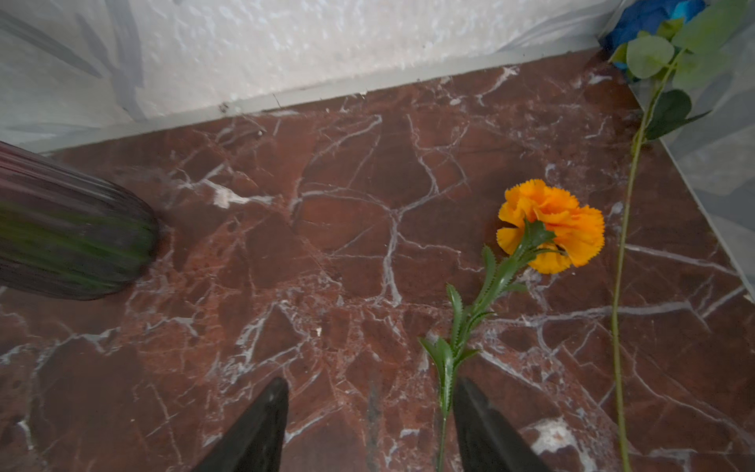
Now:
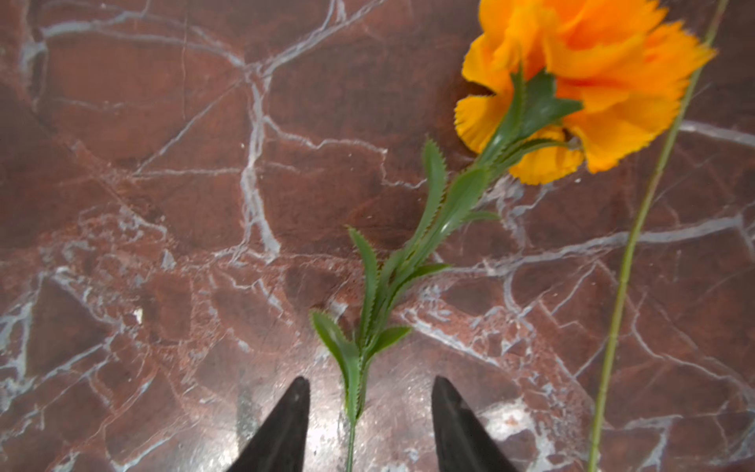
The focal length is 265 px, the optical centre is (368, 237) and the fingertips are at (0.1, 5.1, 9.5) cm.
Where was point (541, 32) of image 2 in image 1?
[532, 206]
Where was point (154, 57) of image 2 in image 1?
[348, 205]
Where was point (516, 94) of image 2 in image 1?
[526, 228]
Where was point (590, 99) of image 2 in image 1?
[557, 231]
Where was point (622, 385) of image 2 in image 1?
[638, 416]
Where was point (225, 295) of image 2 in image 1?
[368, 323]
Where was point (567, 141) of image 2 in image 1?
[559, 250]
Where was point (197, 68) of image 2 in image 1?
[367, 210]
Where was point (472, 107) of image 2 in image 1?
[505, 233]
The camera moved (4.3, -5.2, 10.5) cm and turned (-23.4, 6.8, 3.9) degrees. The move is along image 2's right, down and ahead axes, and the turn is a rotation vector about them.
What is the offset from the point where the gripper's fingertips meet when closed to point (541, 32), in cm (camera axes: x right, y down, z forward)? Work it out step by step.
Match in image 1: (532, 206)
Lens distortion: small, but non-square pixels can throw off triangulation
Depth by eye: about 7.7 cm
Right of the camera: about 5.0 cm
Down from the camera: about -5.6 cm
Offset = (right, down, depth) - fingertips = (5.0, -5.6, 7.7) - (0.1, 5.1, 9.5) = (4.9, -10.7, -1.8) cm
Between the fingers? no
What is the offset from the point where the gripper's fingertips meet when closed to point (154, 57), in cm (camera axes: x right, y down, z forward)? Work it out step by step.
Match in image 1: (348, 205)
Lens distortion: small
Corrected for the turn = (348, 205) rotated by (23.4, -6.8, -3.9) degrees = (303, 83)
Parallax in x = 303 - 154 = 149 px
Pixels from centre = 303 - 368 = -65 px
Depth = (focal length * move right - pixels from centre * move ahead) / parallax = (265 * 4.3 - (-65) * 10.5) / 149 = (1139.5 - (-682.5)) / 149 = 1822 / 149 = 12.2 cm
Right of the camera: about -9.9 cm
Down from the camera: about -7.7 cm
Offset = (right, down, depth) - fingertips = (-9.9, -7.7, 12.2) - (0.1, 5.1, 9.5) = (-10.0, -12.8, 2.7) cm
Between the fingers? no
